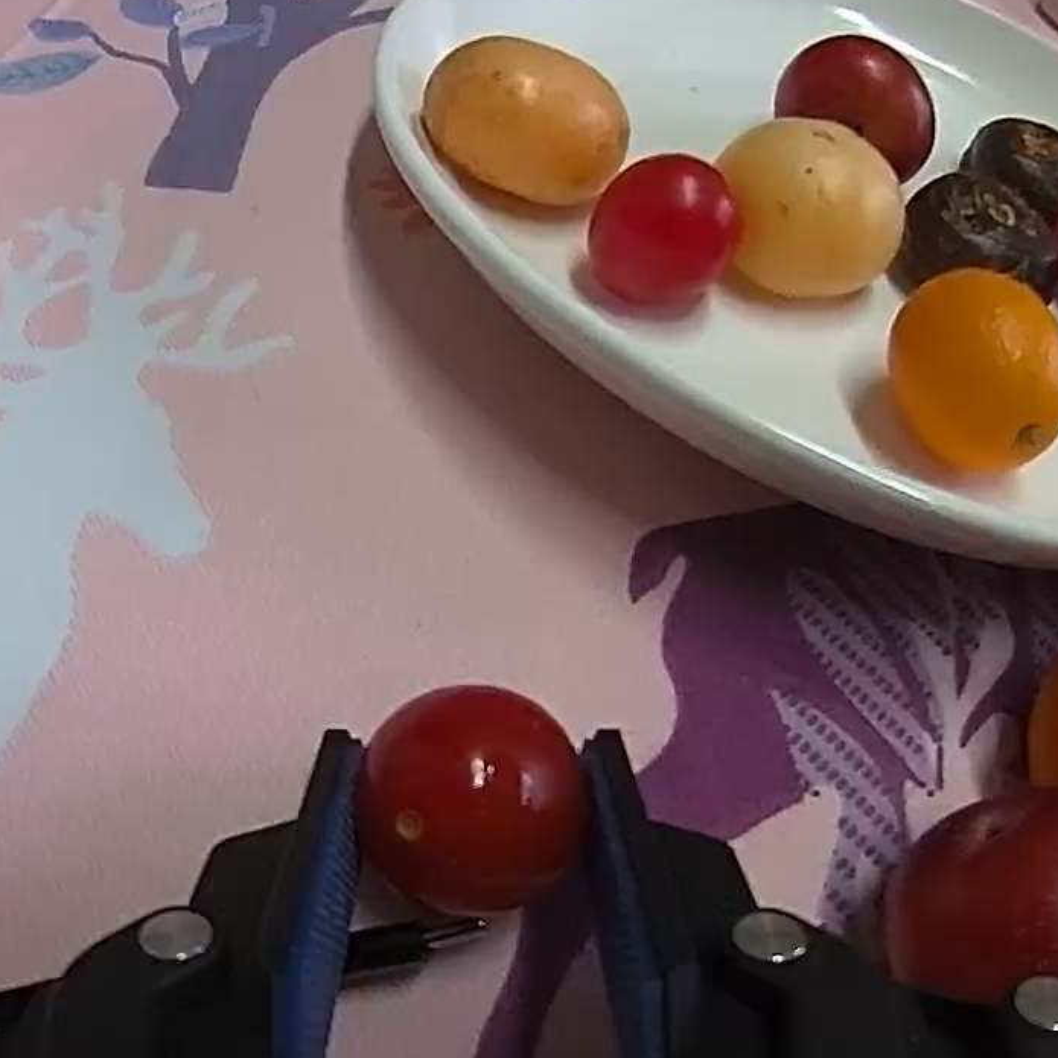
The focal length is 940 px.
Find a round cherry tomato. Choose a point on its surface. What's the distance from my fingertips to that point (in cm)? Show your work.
Where the fingertips would meet: pixel (465, 776), depth ≈ 13.1 cm
Round cherry tomato: pixel (468, 803), depth ≈ 10.4 cm
Ahead = object depth - fingertip depth = 10.4 - 13.1 = -2.7 cm
Right of the fingertips ≈ 0.0 cm
Down from the fingertips ≈ -0.4 cm
Distance = √(ahead² + right² + down²) = √((-2.7)² + 0.0² + (-0.4)²) = 2.7 cm
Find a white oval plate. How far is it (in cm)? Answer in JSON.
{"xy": [688, 19], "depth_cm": 25.5}
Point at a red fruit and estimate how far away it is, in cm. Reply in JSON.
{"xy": [1026, 885], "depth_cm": 9.3}
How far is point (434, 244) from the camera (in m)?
0.199
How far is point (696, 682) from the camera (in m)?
0.145
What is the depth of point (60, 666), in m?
0.135
